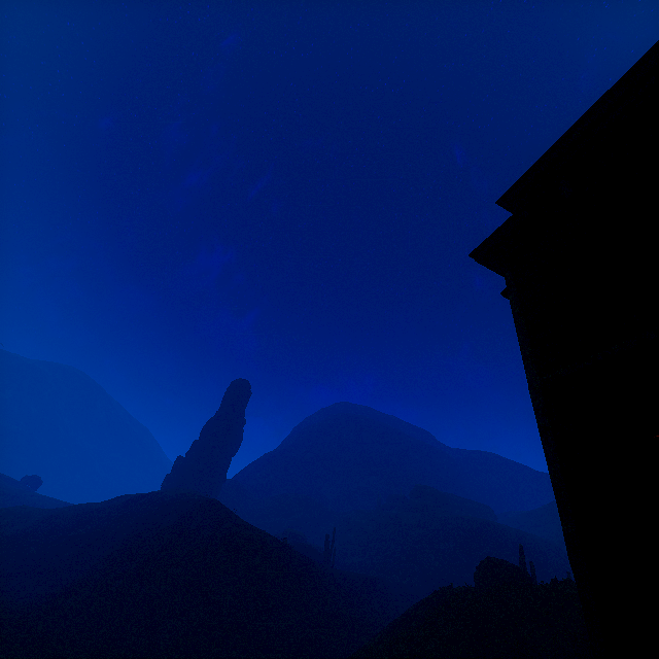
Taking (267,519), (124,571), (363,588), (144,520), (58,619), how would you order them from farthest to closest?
(267,519) → (144,520) → (363,588) → (124,571) → (58,619)

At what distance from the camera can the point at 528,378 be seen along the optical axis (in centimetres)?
470

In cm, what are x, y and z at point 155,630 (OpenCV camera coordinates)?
(-1356, 2354, 2575)

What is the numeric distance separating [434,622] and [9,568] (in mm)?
46802

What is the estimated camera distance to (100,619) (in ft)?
87.5

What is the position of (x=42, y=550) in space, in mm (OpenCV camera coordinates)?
(-34649, 26687, 39812)

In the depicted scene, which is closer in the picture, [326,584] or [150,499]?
[326,584]

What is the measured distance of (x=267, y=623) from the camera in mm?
27516

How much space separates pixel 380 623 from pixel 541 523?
165 ft

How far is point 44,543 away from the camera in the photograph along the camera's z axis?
4134 centimetres

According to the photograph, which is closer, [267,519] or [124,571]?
[124,571]

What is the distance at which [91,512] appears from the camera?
48.9m

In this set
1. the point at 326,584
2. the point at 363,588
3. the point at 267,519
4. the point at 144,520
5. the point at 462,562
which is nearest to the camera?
the point at 326,584

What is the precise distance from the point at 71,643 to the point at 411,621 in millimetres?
24477

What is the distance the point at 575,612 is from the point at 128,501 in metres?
55.8

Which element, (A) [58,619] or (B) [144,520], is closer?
(A) [58,619]

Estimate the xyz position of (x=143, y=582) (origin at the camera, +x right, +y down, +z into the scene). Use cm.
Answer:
(-1667, 2267, 2955)

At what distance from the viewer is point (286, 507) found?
73875 mm

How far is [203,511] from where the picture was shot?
4106cm

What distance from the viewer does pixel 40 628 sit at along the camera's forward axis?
25.4m

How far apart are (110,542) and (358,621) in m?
31.0

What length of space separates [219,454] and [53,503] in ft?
141

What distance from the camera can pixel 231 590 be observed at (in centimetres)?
2888
